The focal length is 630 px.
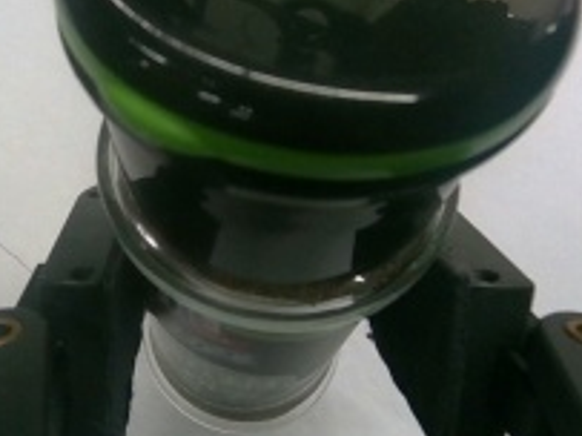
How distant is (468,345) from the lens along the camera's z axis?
7.3cm

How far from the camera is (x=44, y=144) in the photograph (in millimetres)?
206

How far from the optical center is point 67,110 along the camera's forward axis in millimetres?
214

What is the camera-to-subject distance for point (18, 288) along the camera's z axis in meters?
0.18

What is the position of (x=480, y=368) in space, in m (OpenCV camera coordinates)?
(0.021, 0.017, 0.074)

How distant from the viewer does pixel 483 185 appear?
20.7 cm

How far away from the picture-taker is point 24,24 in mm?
234

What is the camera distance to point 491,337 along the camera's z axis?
0.241 feet

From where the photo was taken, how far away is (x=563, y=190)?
0.21 m

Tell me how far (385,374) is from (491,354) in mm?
104

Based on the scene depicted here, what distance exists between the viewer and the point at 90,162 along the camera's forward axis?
20.3 cm

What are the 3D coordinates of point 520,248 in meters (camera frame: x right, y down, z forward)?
(0.067, 0.009, 0.196)

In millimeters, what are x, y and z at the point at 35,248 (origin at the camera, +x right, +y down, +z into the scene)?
(-80, 10, 186)
